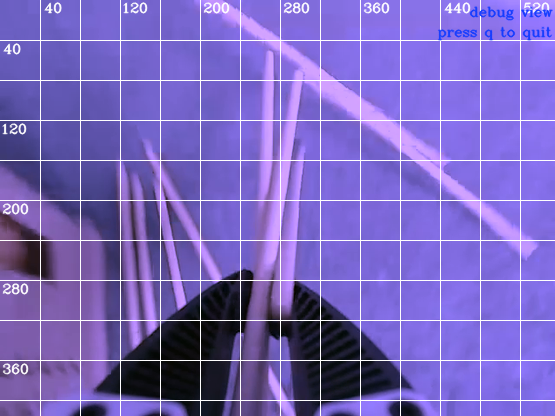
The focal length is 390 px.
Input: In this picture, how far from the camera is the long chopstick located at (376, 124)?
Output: 282 mm
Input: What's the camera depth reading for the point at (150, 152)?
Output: 266 mm
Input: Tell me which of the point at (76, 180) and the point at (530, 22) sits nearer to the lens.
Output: the point at (76, 180)
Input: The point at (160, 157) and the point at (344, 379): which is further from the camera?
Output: the point at (160, 157)
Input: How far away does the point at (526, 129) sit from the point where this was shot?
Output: 289 mm
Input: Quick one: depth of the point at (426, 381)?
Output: 234 mm
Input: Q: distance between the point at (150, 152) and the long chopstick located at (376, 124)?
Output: 160 mm
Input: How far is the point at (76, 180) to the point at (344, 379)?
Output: 235 mm
